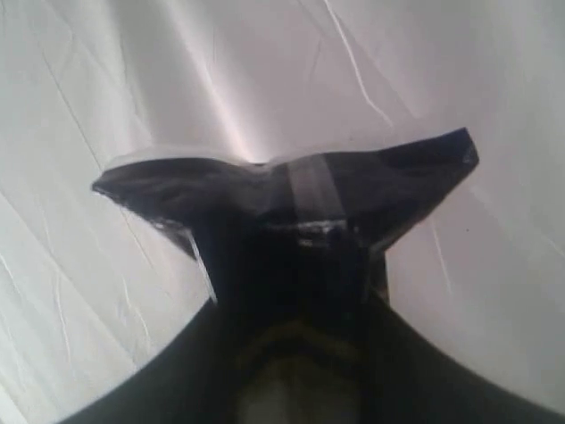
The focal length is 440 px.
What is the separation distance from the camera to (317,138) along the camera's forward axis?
0.450 meters

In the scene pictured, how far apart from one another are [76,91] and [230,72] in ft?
0.669

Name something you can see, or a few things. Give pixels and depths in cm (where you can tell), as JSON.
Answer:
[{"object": "creased white curtain", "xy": [133, 87], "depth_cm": 50.2}, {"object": "dark packet", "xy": [267, 189]}]

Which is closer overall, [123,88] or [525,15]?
[525,15]

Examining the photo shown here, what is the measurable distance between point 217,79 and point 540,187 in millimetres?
331

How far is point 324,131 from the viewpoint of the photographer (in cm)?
44.5

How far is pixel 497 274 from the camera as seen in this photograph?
42.6 centimetres

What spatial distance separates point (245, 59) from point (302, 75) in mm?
64

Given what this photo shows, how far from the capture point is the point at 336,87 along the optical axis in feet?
1.409

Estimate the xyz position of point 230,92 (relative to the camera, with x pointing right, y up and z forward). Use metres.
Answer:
(-0.056, 0.129, 0.470)

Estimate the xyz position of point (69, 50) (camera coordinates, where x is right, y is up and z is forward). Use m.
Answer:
(-0.251, 0.190, 0.514)

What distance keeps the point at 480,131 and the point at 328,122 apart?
14.0 centimetres

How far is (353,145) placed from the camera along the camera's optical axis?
0.438 m

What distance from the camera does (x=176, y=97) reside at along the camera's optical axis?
493 mm

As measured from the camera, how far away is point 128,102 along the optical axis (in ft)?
1.675

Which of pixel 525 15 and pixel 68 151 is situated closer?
pixel 525 15

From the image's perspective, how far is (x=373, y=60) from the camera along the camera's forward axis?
1.344 ft
